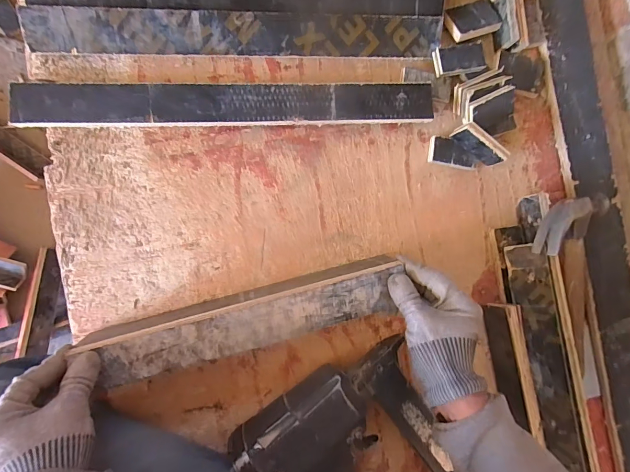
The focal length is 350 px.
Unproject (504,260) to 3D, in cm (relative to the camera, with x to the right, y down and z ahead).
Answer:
(25.2, 3.2, 48.9)

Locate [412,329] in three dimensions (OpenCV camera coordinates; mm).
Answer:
(98, 95, 367)

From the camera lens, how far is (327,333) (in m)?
0.460

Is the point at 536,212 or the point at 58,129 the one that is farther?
the point at 536,212

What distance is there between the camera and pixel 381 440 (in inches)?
18.62

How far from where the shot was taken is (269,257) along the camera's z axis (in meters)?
0.447

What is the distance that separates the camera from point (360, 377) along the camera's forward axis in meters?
0.421

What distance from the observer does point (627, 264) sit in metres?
0.542

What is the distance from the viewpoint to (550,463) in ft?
1.010

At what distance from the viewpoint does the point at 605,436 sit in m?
0.546

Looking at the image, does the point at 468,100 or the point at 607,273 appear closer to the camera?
the point at 468,100

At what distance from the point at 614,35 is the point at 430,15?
0.312 meters

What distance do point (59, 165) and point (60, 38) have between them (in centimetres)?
14.6

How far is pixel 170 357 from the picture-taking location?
1.203 ft

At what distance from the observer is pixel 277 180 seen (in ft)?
1.472

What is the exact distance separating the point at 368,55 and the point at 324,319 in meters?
0.339

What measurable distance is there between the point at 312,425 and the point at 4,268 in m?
0.952

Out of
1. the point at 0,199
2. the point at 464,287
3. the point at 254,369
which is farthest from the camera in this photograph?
the point at 0,199

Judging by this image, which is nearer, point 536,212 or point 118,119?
point 118,119

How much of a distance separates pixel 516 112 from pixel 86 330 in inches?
25.22

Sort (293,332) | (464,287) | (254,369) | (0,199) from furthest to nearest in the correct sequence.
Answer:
(0,199), (464,287), (254,369), (293,332)

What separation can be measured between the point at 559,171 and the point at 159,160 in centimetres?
55.1

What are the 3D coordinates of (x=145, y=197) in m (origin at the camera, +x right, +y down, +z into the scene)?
(-0.208, -0.047, 0.418)
